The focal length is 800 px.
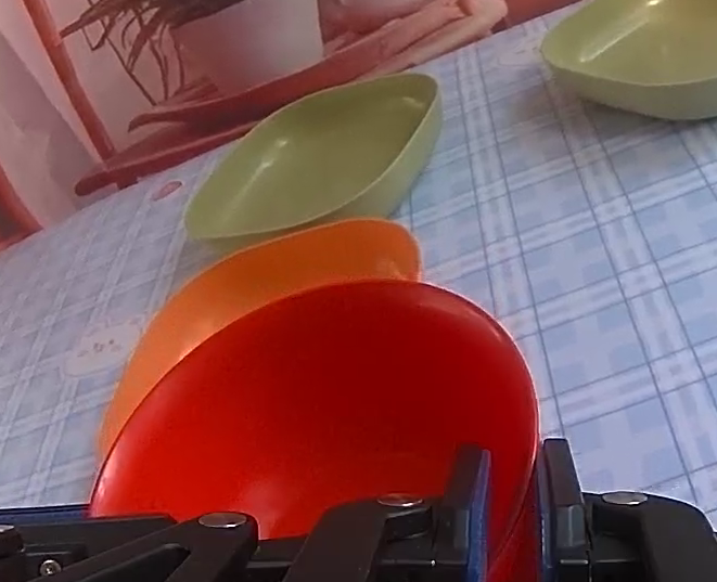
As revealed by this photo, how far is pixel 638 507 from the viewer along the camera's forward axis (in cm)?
9.4

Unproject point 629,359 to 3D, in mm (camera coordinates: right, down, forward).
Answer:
(96, 25, 278)

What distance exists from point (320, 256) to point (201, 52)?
42.9cm

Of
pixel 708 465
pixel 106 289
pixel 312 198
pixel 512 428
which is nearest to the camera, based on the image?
pixel 512 428

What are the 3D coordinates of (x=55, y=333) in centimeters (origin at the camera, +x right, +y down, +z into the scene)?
(-20.0, 2.8, 50.8)

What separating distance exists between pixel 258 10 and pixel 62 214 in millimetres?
316

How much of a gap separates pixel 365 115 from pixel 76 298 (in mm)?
230

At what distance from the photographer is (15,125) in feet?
2.558

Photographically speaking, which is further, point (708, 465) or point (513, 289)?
point (513, 289)

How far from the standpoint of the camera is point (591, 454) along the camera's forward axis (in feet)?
0.845

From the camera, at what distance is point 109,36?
0.723m

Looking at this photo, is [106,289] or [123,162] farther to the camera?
[123,162]

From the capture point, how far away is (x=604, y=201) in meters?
0.351

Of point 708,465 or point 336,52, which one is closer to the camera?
point 708,465

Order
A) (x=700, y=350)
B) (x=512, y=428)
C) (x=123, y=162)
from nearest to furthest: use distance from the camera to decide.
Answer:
(x=512, y=428), (x=700, y=350), (x=123, y=162)

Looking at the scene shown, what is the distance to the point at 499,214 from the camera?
1.249 ft

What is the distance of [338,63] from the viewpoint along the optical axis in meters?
0.731

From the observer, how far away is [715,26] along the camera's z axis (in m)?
0.413

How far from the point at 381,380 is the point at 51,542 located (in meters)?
0.085

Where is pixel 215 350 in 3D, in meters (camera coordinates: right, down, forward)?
(-0.036, 0.015, 0.202)

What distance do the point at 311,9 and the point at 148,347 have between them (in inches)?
16.90

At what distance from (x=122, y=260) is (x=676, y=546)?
19.88 inches

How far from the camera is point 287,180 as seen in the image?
0.490m
